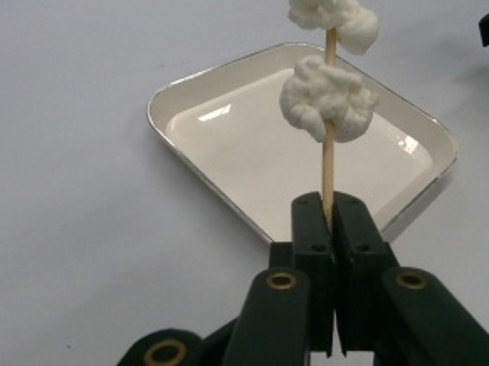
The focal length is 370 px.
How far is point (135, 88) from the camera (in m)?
0.239
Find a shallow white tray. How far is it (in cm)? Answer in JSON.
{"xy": [217, 120], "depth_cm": 22.9}
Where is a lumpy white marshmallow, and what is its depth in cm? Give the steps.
Location: (325, 94)
Edge pixels: (311, 135), (343, 71)
Apparent span = √((343 - 311)² + (135 - 71)²) = 72 px
Actual span ≈ 2.0 cm
Depth = focal length · actual span / apparent span = 370 · 2.0 / 72 = 10.3 cm
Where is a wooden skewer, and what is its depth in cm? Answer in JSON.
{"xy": [330, 128], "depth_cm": 10.5}
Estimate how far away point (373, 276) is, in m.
0.075
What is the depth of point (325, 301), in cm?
7.7
